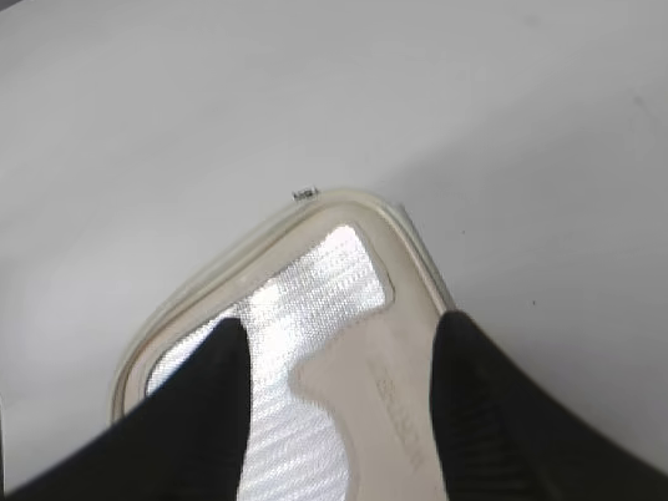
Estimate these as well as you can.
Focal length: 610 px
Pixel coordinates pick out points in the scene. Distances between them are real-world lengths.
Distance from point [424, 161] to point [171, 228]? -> 8.1 in
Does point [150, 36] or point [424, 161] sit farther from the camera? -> Point [150, 36]
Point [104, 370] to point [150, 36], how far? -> 13.0 in
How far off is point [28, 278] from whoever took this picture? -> 20.4 in
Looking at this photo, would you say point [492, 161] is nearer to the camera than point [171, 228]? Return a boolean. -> True
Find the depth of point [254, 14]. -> 22.0 in
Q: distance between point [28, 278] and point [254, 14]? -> 11.9 in
